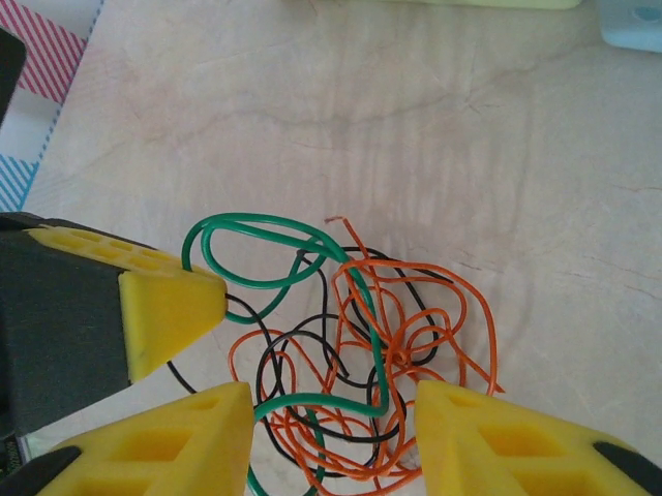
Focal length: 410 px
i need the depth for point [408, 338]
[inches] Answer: Approximately 6.5 in
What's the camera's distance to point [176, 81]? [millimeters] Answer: Approximately 321 mm
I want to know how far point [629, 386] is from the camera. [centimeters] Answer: Approximately 12.2 cm
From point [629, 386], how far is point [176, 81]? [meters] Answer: Approximately 0.339 m
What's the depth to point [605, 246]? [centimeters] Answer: Approximately 13.2 cm
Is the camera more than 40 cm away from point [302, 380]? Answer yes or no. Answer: No
